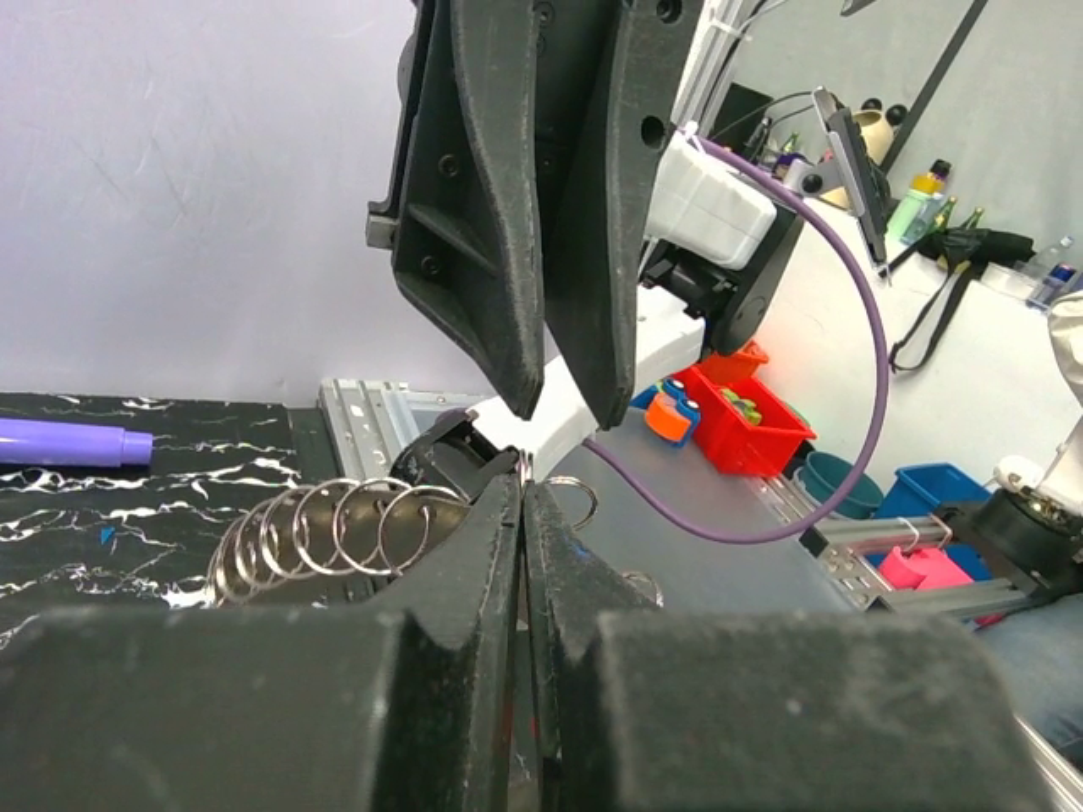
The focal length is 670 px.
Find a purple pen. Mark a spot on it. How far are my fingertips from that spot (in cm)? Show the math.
Where the fingertips would meet: pixel (520, 492), depth: about 14.9 cm
Purple pen: pixel (27, 440), depth: about 48.2 cm
Ahead = object depth - fingertip depth = 48.2 - 14.9 = 33.3 cm
Right of the fingertips: about -36.7 cm
Down from the fingertips: about 0.3 cm
Total distance = sqrt(ahead^2 + right^2 + down^2) = sqrt(33.3^2 + (-36.7)^2 + 0.3^2) = 49.6 cm
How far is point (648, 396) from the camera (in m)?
0.885
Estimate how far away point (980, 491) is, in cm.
192.8
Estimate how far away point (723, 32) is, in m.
0.636
